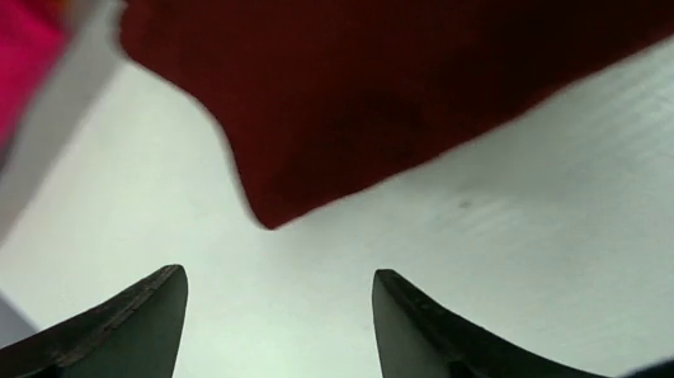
Please say distance from gripper finger tip until the maroon cloth at (350, 42). Answer in inches. Reply in plain English.
I'd put it at 2.9 inches.
